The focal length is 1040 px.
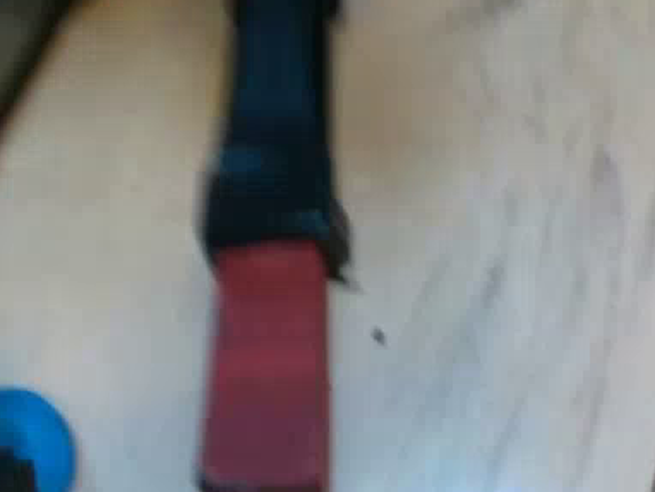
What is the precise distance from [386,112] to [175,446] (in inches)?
5.44

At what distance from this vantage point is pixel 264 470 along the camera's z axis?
168 mm

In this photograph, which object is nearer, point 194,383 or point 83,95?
point 194,383

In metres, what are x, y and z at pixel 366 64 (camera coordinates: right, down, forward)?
(0.014, -0.066, 0.381)

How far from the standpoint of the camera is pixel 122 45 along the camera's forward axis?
0.397 meters

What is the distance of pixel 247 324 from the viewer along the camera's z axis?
0.182m

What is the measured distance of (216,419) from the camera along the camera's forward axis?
0.174 m

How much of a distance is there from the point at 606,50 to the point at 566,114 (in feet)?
0.098

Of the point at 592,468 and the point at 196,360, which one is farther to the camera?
the point at 196,360

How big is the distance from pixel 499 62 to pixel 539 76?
0.015 meters

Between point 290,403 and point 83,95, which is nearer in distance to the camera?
point 290,403

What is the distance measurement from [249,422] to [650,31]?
10.19 inches

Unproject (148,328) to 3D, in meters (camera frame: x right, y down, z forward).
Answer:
(-0.059, 0.027, 0.342)

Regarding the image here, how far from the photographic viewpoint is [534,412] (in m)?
0.316

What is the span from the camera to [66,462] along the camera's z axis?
31.2 cm

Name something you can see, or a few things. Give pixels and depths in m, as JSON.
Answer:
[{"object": "dark handle", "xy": [273, 100], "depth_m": 0.206}]

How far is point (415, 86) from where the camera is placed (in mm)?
374

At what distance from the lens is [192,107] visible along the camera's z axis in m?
0.381
